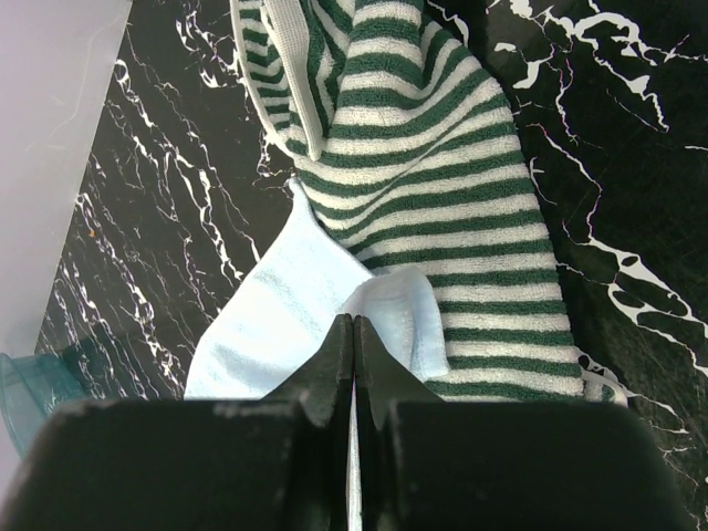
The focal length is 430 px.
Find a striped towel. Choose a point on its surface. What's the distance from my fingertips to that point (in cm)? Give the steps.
Where the fingertips would meet: at (353, 326), depth: about 14.9 cm
Striped towel: at (392, 122), depth: about 21.2 cm
Ahead = object depth - fingertip depth = 21.2 - 14.9 = 6.3 cm
Right of the fingertips: about 1.8 cm
Down from the fingertips: about -9.2 cm
Straight-line distance = sqrt(ahead^2 + right^2 + down^2) = sqrt(6.3^2 + 1.8^2 + (-9.2)^2) = 11.3 cm
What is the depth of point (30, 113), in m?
0.453
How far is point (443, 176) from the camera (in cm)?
25.0
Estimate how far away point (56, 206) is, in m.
0.588
